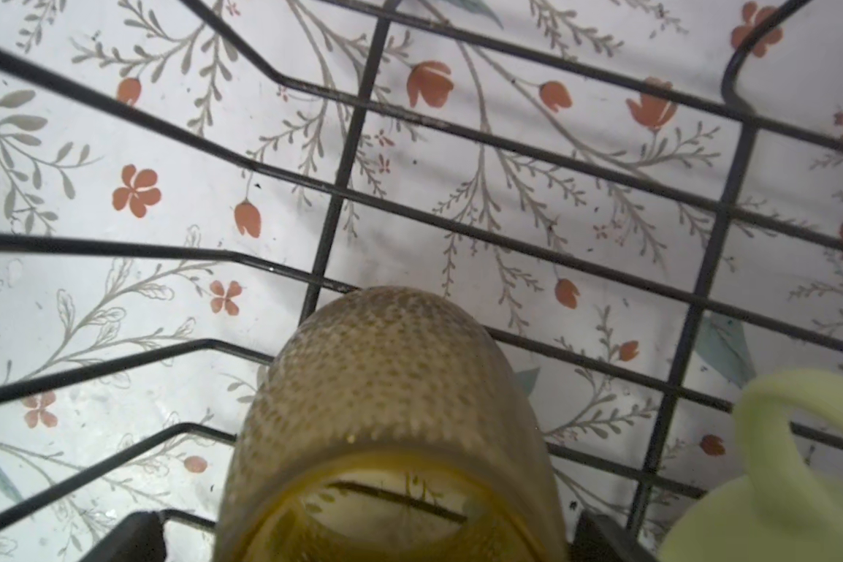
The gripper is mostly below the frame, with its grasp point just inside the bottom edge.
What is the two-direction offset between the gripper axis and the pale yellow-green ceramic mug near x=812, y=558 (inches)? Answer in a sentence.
Aligning the claw with the pale yellow-green ceramic mug near x=812, y=558 in the gripper's own frame takes 4.1 in right and 0.8 in down.
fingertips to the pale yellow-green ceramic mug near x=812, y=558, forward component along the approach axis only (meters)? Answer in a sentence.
Moving straight along its axis, the tool tip reaches the level of the pale yellow-green ceramic mug near x=812, y=558 after 0.010 m.
